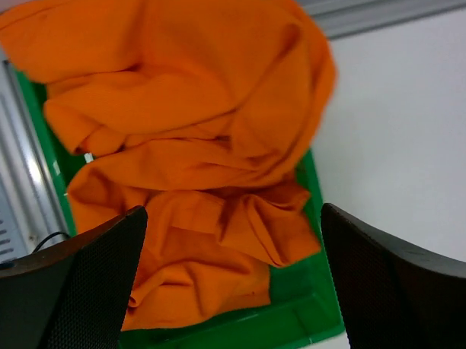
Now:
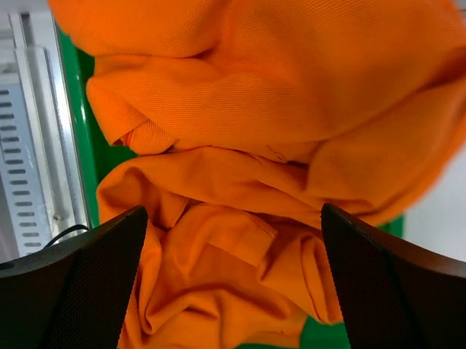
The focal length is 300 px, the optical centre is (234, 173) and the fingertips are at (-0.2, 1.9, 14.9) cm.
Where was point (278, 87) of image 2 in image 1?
[191, 80]
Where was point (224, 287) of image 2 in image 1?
[192, 260]
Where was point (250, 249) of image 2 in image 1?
[206, 219]
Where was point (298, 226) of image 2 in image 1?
[240, 192]
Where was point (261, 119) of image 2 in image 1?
[183, 105]
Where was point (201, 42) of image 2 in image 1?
[129, 58]
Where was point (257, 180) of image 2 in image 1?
[198, 160]
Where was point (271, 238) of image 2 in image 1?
[220, 205]
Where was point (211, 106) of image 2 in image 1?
[146, 102]
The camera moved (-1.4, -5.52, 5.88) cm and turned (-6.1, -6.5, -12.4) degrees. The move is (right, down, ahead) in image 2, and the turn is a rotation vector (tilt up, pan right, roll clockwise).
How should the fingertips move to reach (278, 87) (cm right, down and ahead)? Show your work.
In image 1: (191, 80)
Lens distortion: small
Without the rotation = (191, 80) rotated by (6.1, 6.5, 12.4) degrees = (249, 41)
Shift in y = 41 - 87 = -46 px
Pixels from centre = 41 - 173 = -132 px
Depth = (focal length · move down - pixels from centre · move ahead) / shift = (300 · (-5.52) - (-132) · 5.88) / (-46) = (-1656 - (-776.16)) / (-46) = -879.84 / (-46) = 19.1 cm
Right of the camera = (x - centre x) · depth / focal length = (278 - 234) · 19.1 / 300 = 2.8 cm
Down from the camera = (y - centre y) · depth / focal length = (87 - 173) · 19.1 / 300 = -5.5 cm
Offset = (right, down, depth) - fingertips = (2.8, -5.5, 19.1) - (-0.2, 1.9, 14.9) = (3.0, -7.4, 4.2) cm
Between the fingers? no
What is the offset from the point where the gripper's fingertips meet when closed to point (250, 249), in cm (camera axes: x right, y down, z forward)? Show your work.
In image 1: (206, 219)
Lens distortion: small
Without the rotation = (206, 219) rotated by (6.1, 6.5, 12.4) degrees = (234, 183)
Shift in y = 183 - 249 = -66 px
Pixels from centre = 183 - 173 = 10 px
Depth = (focal length · move down - pixels from centre · move ahead) / shift = (300 · (-5.52) - 10 · 5.88) / (-66) = (-1656 - 58.8) / (-66) = -1714.8 / (-66) = 26.0 cm
Right of the camera = (x - centre x) · depth / focal length = (250 - 234) · 26.0 / 300 = 1.4 cm
Down from the camera = (y - centre y) · depth / focal length = (249 - 173) · 26.0 / 300 = 6.6 cm
Offset = (right, down, depth) - fingertips = (1.4, 6.6, 26.0) - (-0.2, 1.9, 14.9) = (1.6, 4.7, 11.1) cm
Between the fingers? no
